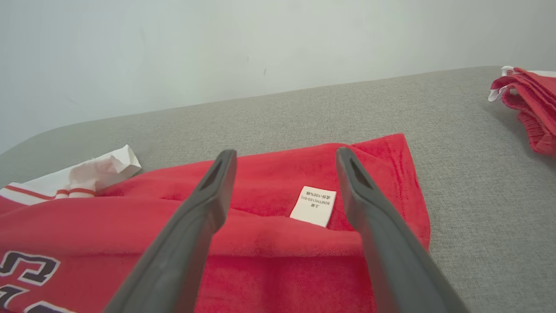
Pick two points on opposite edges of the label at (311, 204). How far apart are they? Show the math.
Physical size ≈ 2.8 cm
Opposite edges: (297, 200), (332, 210)
Apparent size = √((332 - 297)² + (210 - 200)²) = 36 px
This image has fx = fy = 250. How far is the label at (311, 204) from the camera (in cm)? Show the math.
Distance = focal length · physical size / apparent size = 250 · 2.8 / 36 = 19.4 cm
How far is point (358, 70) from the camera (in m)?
0.574
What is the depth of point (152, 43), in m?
0.576
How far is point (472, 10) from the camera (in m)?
0.486
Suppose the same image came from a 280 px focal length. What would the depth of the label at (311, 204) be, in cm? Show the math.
Distance = focal length · physical size / apparent size = 280 · 2.8 / 36 = 21.8 cm
